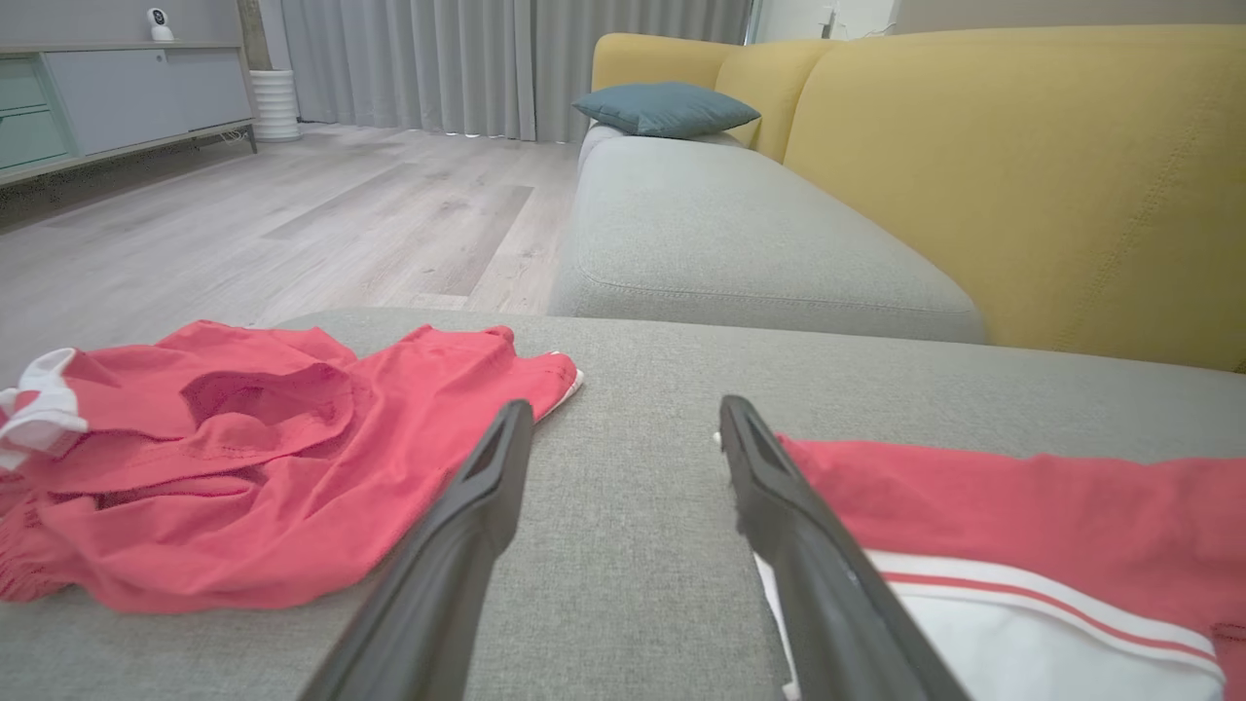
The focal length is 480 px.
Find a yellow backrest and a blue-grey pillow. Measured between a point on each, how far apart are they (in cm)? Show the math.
Yellow backrest: pixel (1022, 176), depth ≈ 60.6 cm
Blue-grey pillow: pixel (663, 106), depth ≈ 150.5 cm
Difference across the image ≈ 71.2 cm
Depth difference = 150.5 − 60.6 = 89.9 cm
Distance = √(difference across the image² + depth difference²) = √(71.2² + 89.9²) = 114.7 cm
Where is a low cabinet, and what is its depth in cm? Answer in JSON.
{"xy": [117, 98], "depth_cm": 159.9}
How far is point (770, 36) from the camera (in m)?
2.60
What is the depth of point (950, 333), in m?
0.59
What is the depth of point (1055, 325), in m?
0.56
